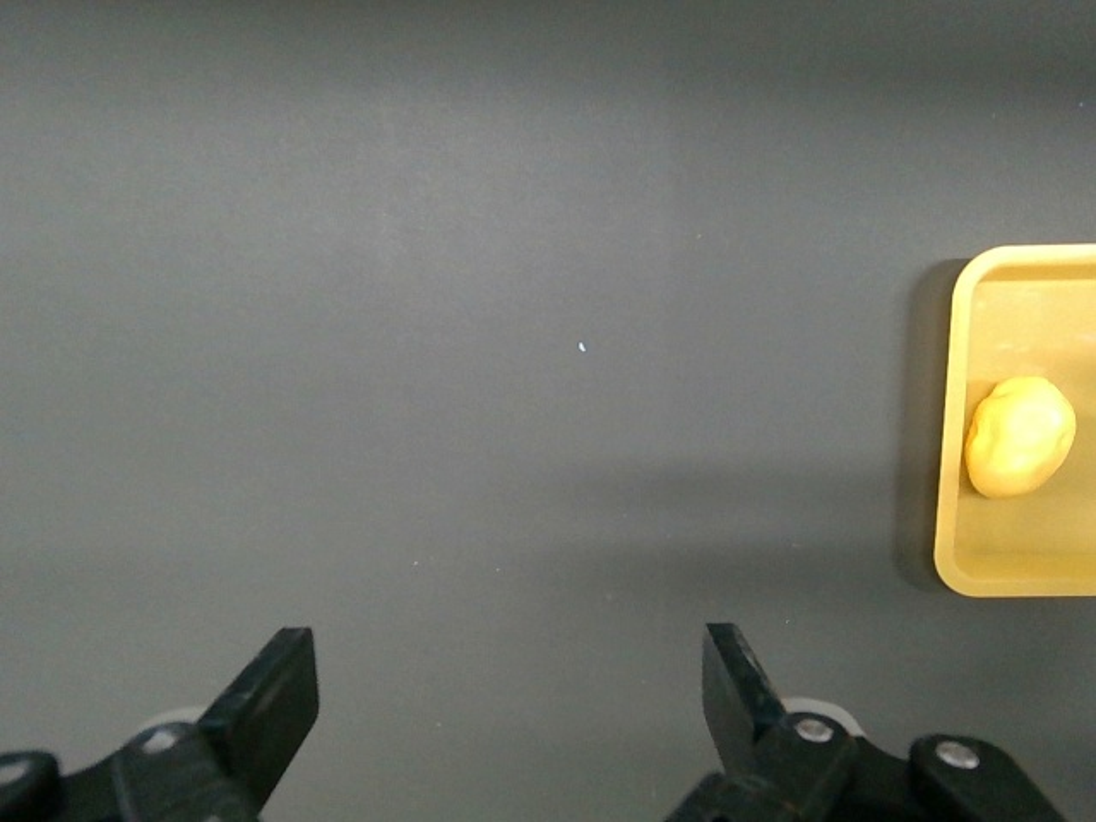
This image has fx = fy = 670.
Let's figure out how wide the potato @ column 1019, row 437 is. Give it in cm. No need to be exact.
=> The potato @ column 1019, row 437: about 9 cm.
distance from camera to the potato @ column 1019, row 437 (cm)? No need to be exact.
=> Around 46 cm.
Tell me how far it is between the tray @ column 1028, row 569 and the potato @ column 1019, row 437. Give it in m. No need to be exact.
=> The distance is about 0.13 m.
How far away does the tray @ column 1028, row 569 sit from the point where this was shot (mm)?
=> It's about 519 mm away.
